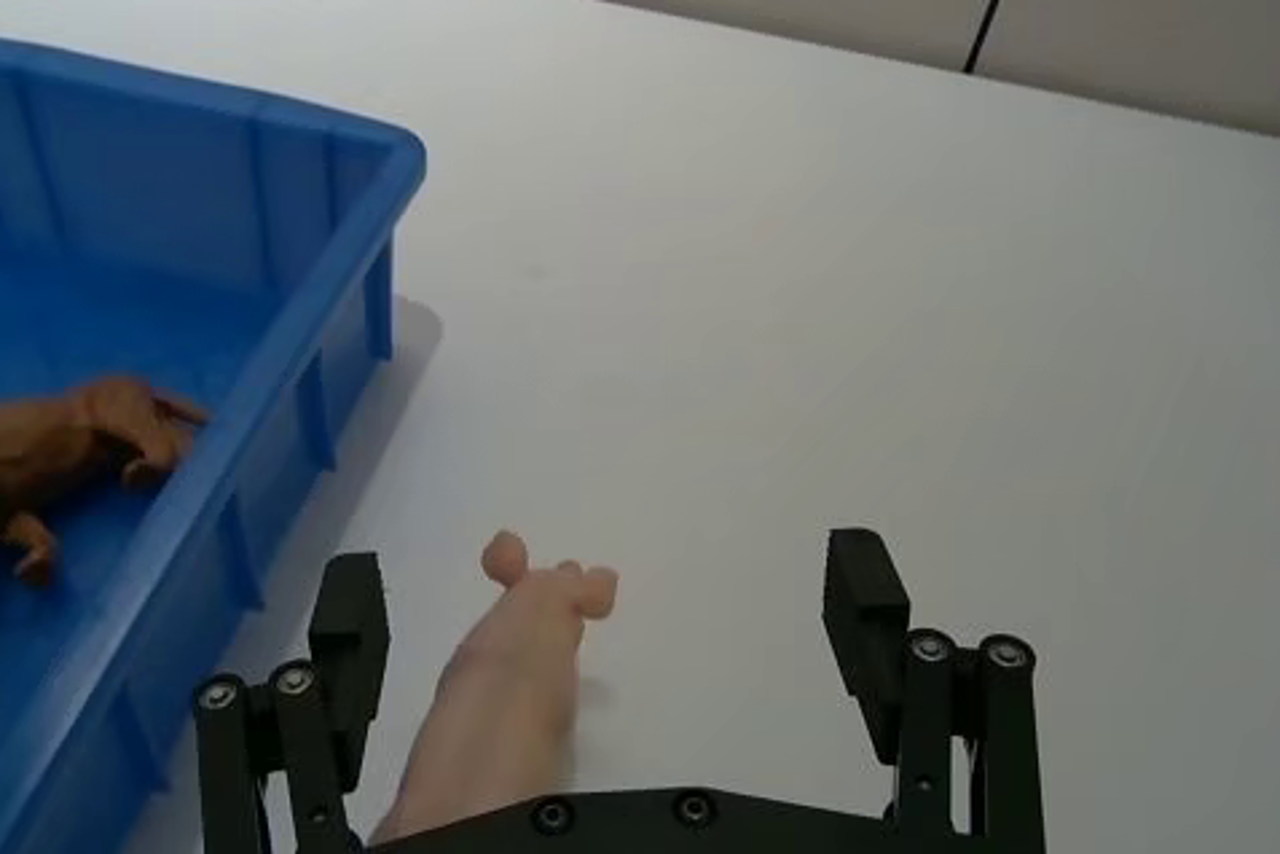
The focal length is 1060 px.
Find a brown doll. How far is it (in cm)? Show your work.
Position in the image: (500, 723)
Endpoints: (439, 684), (569, 734)
Span in the image = √((569 - 439)² + (734 - 684)²) = 139 px
True span ≈ 2.7 cm
Distance from the camera = focal length · true span / span in the image = 1060 · 2.7 / 139 = 20.6 cm
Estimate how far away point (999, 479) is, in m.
0.328
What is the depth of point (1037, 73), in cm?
51.2
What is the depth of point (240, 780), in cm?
13.6
